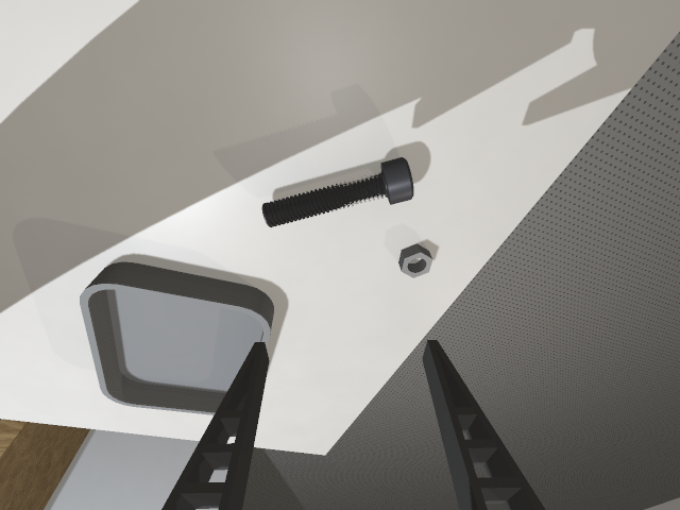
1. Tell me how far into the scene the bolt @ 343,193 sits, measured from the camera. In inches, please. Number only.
8.7
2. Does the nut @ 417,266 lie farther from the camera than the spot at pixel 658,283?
No
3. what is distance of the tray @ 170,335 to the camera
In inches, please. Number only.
12.9
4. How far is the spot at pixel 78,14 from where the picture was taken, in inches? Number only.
6.7
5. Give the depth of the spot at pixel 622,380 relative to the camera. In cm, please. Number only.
165.8
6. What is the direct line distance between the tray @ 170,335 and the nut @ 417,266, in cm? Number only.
26.9
